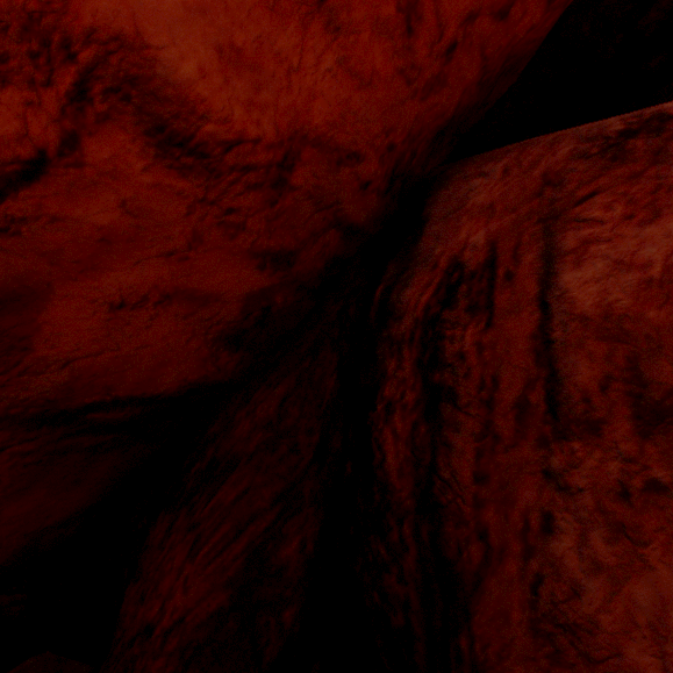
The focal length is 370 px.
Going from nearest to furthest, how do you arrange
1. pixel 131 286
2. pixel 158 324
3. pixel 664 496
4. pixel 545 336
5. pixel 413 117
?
1. pixel 664 496
2. pixel 545 336
3. pixel 131 286
4. pixel 158 324
5. pixel 413 117

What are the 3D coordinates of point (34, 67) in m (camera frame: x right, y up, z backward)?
(-1.18, 1.04, -1.41)

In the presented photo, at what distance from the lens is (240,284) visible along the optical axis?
265 cm

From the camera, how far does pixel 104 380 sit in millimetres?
2497

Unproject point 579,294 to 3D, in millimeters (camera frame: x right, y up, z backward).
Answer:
(1038, 179, -1624)

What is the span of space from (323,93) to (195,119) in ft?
2.47

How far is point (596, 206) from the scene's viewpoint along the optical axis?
2001 mm

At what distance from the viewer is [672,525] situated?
43.8 inches

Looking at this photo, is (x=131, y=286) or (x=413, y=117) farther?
(x=413, y=117)

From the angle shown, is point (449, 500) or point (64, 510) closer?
point (449, 500)

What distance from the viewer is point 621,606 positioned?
108 cm

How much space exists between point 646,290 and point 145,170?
2.32 m

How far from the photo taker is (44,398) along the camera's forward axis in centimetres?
240

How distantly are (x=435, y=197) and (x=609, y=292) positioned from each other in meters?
1.80

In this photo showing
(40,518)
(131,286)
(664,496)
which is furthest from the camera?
(40,518)

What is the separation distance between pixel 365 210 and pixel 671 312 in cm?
207

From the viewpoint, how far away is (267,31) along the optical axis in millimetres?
1769

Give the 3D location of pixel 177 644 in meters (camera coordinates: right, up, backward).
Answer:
(-0.95, -1.83, -2.19)

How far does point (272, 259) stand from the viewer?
269 centimetres

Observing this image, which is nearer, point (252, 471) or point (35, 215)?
point (35, 215)

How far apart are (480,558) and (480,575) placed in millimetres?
54

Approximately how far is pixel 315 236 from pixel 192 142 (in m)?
1.12

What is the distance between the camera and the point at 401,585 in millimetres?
1656
